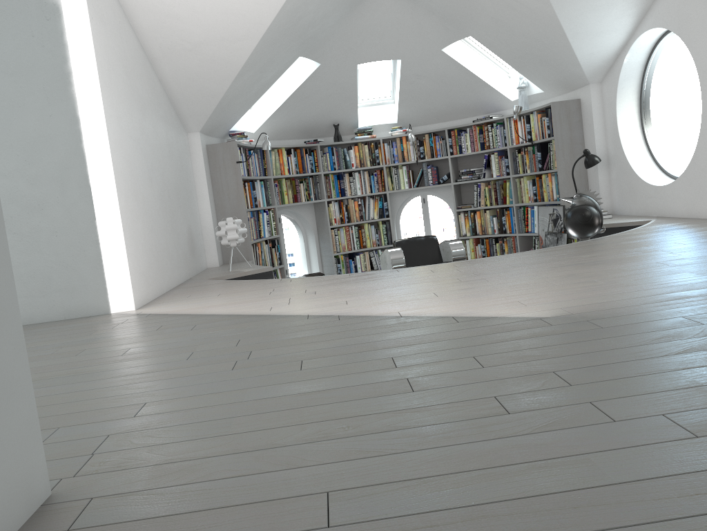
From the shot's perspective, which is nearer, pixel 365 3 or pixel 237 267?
pixel 237 267

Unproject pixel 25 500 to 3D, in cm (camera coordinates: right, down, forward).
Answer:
(-67, 52, 126)

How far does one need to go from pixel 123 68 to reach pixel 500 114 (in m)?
5.36

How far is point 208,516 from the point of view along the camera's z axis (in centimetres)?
117

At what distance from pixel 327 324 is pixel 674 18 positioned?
4497 millimetres

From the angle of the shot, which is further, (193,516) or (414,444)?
(414,444)

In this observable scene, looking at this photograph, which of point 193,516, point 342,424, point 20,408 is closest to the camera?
point 193,516

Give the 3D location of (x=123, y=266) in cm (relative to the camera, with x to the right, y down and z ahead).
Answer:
(-154, 13, 411)

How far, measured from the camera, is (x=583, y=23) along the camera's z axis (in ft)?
18.9

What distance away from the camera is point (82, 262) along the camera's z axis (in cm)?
409

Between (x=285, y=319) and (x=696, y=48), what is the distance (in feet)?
14.0

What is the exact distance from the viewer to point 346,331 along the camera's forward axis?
2.63m

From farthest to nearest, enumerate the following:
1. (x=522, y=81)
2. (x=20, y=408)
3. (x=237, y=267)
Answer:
(x=522, y=81)
(x=237, y=267)
(x=20, y=408)

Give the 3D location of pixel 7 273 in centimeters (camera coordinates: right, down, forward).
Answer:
(-74, 6, 130)

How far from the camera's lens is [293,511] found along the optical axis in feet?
3.76

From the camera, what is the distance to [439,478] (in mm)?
1203

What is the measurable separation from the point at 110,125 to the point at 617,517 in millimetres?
3944

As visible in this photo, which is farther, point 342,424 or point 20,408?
point 342,424

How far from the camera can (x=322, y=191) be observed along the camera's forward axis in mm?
8541

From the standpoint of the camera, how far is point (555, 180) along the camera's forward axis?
733 cm

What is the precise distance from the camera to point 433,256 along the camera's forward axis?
699 cm

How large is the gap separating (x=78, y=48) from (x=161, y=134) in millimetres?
1528

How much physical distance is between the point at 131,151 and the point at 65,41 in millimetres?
860
